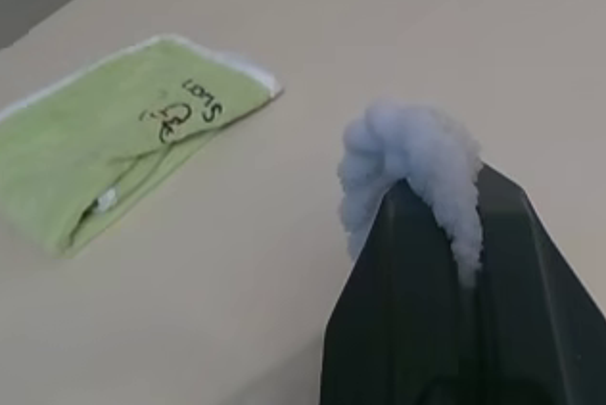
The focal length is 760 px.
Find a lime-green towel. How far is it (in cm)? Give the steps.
Location: (71, 154)
Opposite edges: (1, 210), (206, 50)
Span in pixels = sqrt((206 - 1)^2 + (210 - 50)^2) = 260 px
Actual span: about 16.6 cm
Depth = focal length * actual span / span in pixels = 760 * 16.6 / 260 = 48.5 cm
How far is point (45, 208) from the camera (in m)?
0.46
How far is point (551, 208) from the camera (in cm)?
37.8
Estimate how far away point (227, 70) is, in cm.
50.5
